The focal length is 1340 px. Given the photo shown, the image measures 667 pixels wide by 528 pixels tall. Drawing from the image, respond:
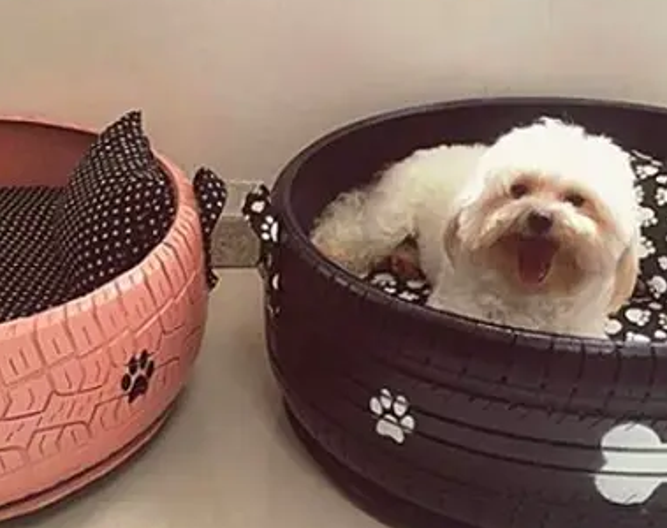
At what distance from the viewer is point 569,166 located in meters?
1.76

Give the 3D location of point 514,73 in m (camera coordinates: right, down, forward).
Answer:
(0.31, -0.33, 2.33)

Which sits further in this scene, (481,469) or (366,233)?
(366,233)

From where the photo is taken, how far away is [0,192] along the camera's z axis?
2.36 meters

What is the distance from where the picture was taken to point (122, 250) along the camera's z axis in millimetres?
1963

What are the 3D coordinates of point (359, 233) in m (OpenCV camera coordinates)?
(0.04, -0.05, 2.15)

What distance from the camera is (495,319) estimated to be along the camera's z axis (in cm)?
188

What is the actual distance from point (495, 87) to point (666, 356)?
917 mm

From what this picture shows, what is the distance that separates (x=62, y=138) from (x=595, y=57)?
93cm

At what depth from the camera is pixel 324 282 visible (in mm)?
1715

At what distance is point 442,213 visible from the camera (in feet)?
6.74

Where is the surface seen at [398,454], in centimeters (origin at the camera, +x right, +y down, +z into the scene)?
(8, 24, 169)

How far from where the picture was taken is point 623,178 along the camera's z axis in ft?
5.95

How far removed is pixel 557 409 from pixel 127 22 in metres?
1.07

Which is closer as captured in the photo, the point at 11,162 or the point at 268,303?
the point at 268,303

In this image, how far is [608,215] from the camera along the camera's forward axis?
5.77ft

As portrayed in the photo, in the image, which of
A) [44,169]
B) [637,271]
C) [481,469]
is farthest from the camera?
[44,169]

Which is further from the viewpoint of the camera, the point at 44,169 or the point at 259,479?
the point at 44,169

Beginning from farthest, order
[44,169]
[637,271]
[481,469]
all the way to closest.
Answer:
1. [44,169]
2. [637,271]
3. [481,469]

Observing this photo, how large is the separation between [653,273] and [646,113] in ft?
0.92

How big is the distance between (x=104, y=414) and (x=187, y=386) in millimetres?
343

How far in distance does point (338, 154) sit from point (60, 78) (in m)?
0.52

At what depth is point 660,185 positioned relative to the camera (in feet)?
7.22
